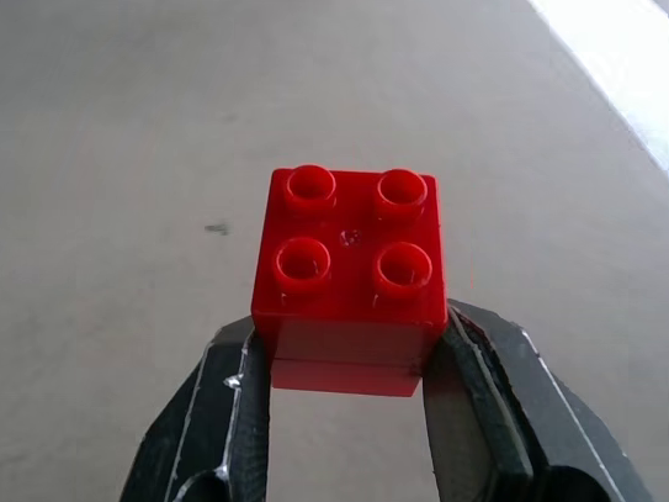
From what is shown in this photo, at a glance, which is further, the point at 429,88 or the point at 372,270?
the point at 429,88

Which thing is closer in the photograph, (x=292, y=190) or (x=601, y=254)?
(x=292, y=190)

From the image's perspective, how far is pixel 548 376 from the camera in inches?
2.59

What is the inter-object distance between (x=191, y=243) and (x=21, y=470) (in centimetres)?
7.8

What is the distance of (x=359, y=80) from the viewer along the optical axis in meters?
0.200

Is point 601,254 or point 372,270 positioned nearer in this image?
point 372,270

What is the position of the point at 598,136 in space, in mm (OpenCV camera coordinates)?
(102, -44, 194)

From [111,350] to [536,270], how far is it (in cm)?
13.2

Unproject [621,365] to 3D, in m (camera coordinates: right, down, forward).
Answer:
(0.082, 0.033, 0.141)

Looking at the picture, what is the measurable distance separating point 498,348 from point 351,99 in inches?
5.67

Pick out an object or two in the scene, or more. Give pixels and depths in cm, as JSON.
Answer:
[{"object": "red cube", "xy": [349, 275], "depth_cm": 8.1}]

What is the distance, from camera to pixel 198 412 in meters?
0.063

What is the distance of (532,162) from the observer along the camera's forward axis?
18.4 cm

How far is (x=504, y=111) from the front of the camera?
19.7 cm

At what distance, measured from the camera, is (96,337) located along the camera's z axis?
137 mm

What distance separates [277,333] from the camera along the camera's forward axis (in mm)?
82

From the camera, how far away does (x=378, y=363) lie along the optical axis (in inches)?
3.46

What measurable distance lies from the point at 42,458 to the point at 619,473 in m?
0.128
